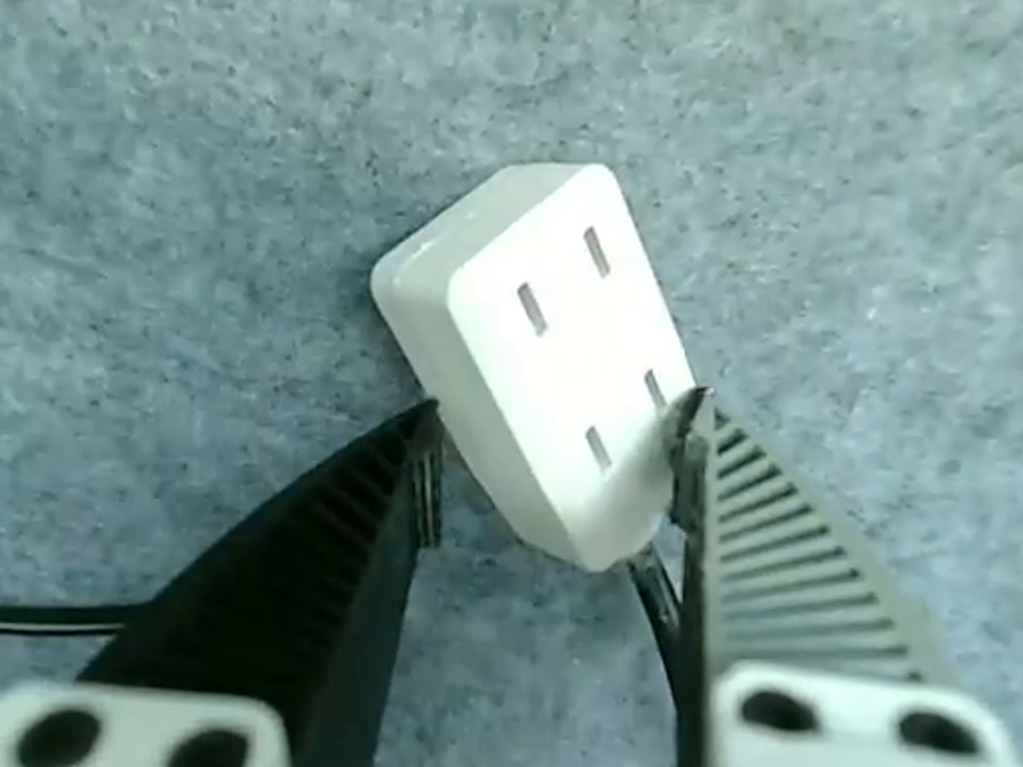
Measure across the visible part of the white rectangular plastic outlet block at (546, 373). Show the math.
Real size ≈ 3.6 cm
Edges: (449, 428), (665, 307)
Size in the image = √((665 - 449)² + (428 - 307)²) = 248 px
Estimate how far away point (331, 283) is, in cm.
14.1
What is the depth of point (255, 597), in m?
0.094
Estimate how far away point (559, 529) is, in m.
0.129
